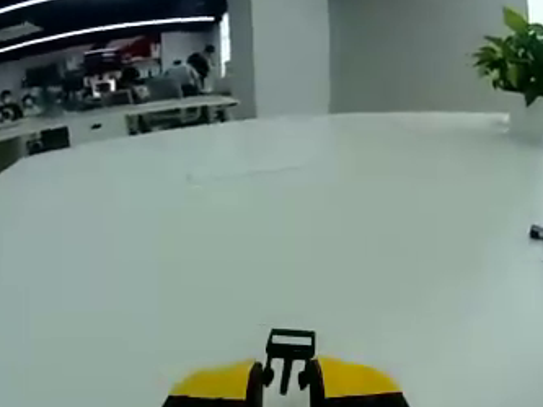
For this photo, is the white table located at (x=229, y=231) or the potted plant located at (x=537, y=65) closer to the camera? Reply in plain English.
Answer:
Between the white table located at (x=229, y=231) and the potted plant located at (x=537, y=65), the one closer to the camera is the white table.
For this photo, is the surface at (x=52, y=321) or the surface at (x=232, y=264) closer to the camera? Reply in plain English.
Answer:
Between the surface at (x=52, y=321) and the surface at (x=232, y=264), the one closer to the camera is the surface at (x=52, y=321).
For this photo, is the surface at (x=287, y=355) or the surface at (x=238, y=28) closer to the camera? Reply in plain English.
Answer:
Between the surface at (x=287, y=355) and the surface at (x=238, y=28), the one closer to the camera is the surface at (x=287, y=355).
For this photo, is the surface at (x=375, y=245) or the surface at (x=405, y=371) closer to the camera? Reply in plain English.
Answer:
Between the surface at (x=375, y=245) and the surface at (x=405, y=371), the one closer to the camera is the surface at (x=405, y=371).
